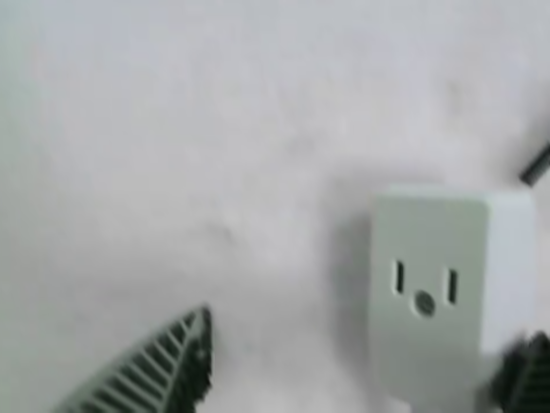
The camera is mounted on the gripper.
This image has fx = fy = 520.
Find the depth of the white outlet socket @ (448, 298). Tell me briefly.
Maybe 4.4 inches.
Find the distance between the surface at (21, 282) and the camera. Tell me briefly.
Roughly 5.3 inches.
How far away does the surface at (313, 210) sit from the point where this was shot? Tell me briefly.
Maybe 5.2 inches.
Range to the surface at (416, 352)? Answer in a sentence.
I'd estimate 4.6 inches.
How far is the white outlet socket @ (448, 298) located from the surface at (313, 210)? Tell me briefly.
approx 1.5 inches
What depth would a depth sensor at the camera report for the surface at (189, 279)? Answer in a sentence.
The depth is 5.3 inches.
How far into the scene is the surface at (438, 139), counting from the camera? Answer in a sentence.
It's about 4.9 inches away.
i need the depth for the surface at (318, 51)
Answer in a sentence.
It's roughly 4.8 inches from the lens.
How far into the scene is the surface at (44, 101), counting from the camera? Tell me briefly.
Looks like 4.9 inches.
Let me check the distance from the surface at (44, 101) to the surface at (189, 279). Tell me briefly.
Estimated: 2.2 inches.
